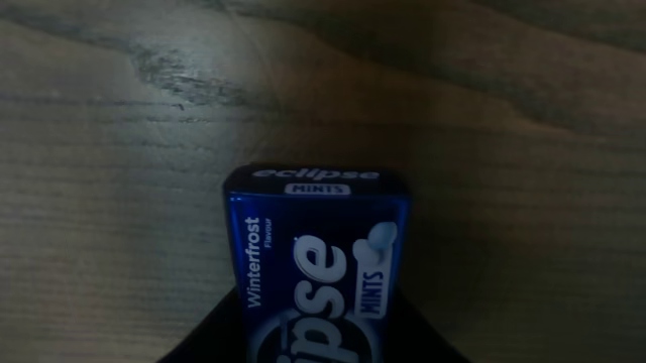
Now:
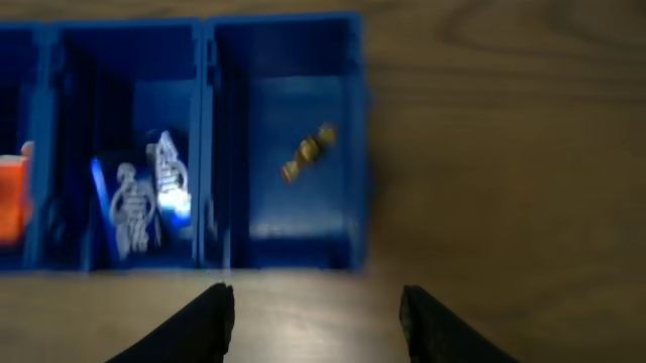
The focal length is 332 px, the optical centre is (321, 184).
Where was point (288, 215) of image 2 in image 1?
out of view
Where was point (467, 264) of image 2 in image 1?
out of view
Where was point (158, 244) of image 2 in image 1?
out of view
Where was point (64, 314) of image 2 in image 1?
out of view
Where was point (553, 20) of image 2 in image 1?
out of view
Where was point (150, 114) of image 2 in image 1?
out of view
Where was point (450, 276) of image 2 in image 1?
out of view
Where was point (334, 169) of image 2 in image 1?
out of view
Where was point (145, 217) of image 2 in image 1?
out of view
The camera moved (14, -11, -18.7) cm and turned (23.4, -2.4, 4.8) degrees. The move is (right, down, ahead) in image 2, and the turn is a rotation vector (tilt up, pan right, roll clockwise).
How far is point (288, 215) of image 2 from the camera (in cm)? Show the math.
Match in image 1: out of view, so can't triangulate
Estimated depth ≈ 27.5 cm
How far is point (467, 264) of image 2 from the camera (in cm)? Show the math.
Match in image 1: out of view, so can't triangulate
Estimated depth ≈ 27.0 cm
